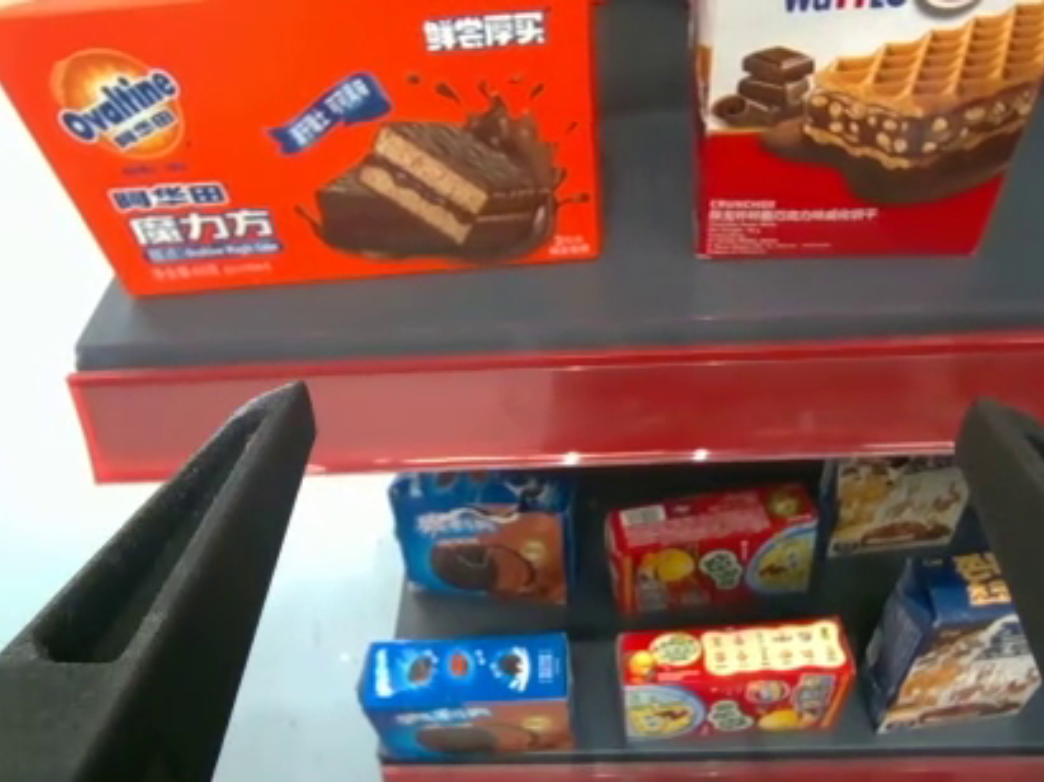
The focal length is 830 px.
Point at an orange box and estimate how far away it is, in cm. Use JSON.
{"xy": [288, 140], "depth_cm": 24.4}
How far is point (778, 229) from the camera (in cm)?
27.2
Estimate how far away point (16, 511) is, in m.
1.40
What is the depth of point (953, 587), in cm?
46.9
